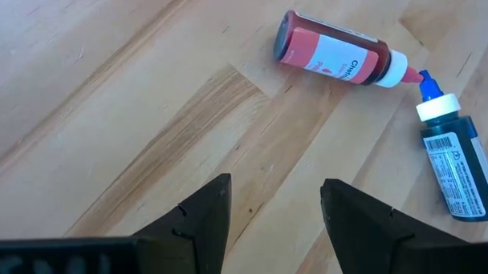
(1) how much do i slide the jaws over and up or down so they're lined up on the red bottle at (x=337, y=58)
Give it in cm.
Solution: right by 4.6; up by 4.8
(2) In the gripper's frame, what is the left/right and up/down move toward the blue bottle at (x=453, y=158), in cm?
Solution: right by 13.8; down by 2.2
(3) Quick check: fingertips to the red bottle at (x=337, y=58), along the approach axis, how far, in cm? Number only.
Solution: 8.9
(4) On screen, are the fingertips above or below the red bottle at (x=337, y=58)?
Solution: below
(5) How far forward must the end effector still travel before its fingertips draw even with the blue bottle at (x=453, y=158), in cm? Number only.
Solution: 8.0
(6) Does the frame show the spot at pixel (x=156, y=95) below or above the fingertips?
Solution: above
